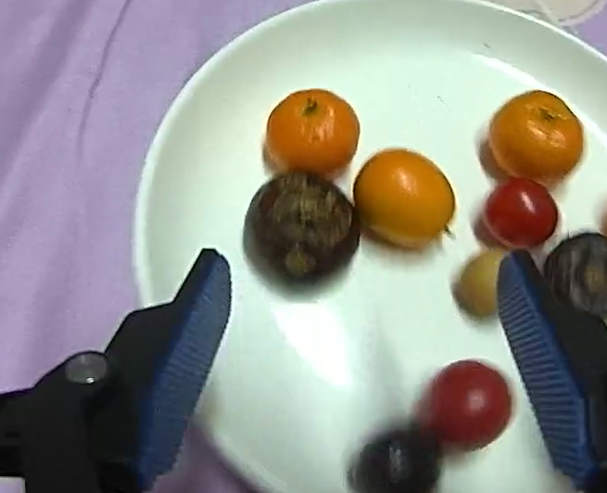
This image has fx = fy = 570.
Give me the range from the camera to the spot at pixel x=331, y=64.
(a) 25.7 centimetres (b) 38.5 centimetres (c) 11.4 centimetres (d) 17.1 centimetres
a
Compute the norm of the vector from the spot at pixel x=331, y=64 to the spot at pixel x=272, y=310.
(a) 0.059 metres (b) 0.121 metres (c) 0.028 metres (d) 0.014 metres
b
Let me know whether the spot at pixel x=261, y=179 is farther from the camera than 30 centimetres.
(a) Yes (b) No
b
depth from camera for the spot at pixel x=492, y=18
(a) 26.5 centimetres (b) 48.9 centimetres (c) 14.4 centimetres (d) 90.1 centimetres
a
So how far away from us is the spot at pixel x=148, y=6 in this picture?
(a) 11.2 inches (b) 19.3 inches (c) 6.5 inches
a
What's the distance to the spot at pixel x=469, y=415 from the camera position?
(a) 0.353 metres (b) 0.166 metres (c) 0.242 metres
b
